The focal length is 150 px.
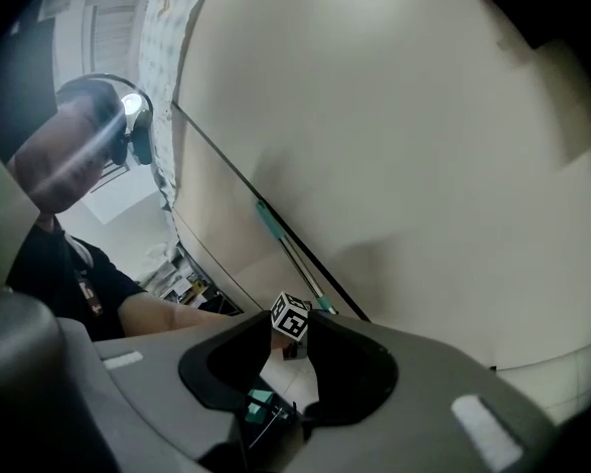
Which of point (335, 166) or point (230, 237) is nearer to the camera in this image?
point (335, 166)

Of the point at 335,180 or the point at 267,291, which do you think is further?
the point at 267,291

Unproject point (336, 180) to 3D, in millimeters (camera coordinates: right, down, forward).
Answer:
(63, -85, 222)

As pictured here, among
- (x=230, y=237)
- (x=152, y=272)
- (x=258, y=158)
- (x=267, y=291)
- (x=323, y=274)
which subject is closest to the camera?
(x=258, y=158)

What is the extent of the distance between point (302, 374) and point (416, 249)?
49.78 inches

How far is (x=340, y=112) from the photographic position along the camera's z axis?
160mm

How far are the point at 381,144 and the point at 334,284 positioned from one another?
31.8cm

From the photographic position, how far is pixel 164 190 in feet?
2.45

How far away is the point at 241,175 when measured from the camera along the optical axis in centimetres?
33.0

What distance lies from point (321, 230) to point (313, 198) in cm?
6.9

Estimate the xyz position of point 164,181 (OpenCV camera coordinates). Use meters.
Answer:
(-0.758, -0.327, 0.688)

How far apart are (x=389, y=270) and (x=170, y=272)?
3107mm

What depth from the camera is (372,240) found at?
249 mm

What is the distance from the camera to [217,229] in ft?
2.04

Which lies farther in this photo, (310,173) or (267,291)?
(267,291)

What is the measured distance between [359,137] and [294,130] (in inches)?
3.80

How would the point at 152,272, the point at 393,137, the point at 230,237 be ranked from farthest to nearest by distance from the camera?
the point at 152,272, the point at 230,237, the point at 393,137

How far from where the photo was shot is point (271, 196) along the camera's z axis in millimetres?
318

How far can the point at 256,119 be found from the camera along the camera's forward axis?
0.720ft

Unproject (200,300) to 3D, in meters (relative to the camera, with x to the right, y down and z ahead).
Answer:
(-1.647, 1.120, 2.263)

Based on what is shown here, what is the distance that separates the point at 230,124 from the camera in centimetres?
25.0

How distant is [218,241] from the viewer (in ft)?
2.29

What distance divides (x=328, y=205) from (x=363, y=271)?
6.20 inches
